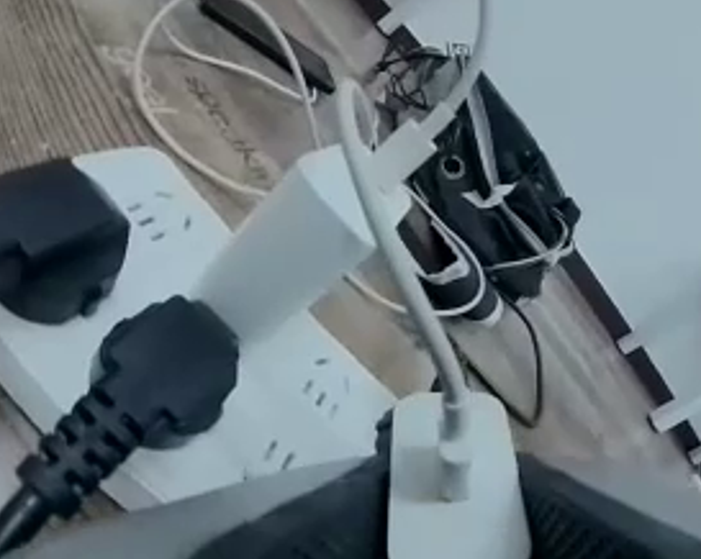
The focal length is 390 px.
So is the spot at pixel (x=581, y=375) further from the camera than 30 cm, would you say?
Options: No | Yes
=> Yes
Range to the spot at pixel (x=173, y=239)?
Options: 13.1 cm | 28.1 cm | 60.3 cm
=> 13.1 cm
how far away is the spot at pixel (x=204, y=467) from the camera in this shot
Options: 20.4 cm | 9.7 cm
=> 9.7 cm
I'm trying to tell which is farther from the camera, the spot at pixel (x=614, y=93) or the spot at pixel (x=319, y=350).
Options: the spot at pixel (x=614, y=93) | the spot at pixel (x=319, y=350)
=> the spot at pixel (x=614, y=93)
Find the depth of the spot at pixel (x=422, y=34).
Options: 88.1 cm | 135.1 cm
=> 135.1 cm
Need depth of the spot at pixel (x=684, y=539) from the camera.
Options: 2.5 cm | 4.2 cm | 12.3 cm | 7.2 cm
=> 4.2 cm
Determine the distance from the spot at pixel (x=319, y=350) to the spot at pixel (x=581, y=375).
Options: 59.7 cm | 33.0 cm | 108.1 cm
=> 59.7 cm
